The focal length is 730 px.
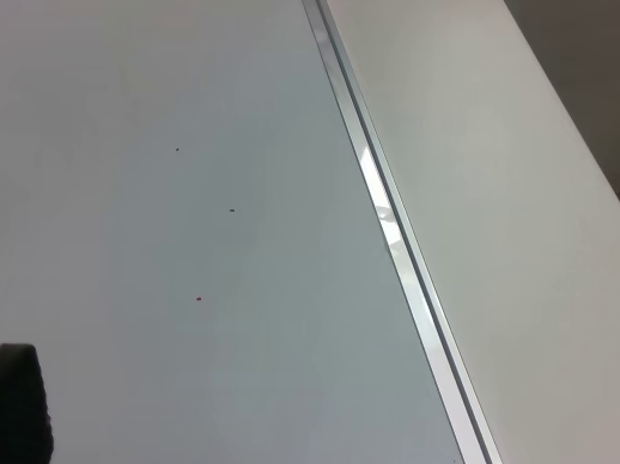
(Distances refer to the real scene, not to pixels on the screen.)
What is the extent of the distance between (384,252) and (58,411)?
0.196m

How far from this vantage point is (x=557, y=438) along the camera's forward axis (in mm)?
357

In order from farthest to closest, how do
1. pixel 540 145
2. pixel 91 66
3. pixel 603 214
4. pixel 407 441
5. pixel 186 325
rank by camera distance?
1. pixel 91 66
2. pixel 540 145
3. pixel 603 214
4. pixel 186 325
5. pixel 407 441

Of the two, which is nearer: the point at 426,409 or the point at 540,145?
the point at 426,409

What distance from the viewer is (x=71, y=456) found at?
36.3cm

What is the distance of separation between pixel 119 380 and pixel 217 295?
0.227 feet

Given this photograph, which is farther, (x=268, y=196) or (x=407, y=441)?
(x=268, y=196)

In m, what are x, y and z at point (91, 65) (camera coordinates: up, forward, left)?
(0.122, 0.542, 0.160)

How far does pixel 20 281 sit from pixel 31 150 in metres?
0.106

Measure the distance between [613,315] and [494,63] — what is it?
0.704 feet

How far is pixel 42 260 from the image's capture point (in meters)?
0.436

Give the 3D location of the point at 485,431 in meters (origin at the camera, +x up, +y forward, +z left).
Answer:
(-0.099, 0.361, -0.087)

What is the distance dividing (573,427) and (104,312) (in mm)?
256

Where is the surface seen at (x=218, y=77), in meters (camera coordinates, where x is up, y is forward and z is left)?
(0.112, 0.529, 0.066)

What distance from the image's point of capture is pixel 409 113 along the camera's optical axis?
1.639 ft

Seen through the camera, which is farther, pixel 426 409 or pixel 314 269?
pixel 314 269

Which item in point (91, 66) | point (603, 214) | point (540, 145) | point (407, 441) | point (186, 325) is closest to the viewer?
point (407, 441)

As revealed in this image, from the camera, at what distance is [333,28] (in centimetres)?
55.4

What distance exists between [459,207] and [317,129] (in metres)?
0.112

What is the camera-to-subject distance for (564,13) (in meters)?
0.870

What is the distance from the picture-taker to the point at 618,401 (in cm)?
36.8

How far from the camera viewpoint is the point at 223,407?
375mm

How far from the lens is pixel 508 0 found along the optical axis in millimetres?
838
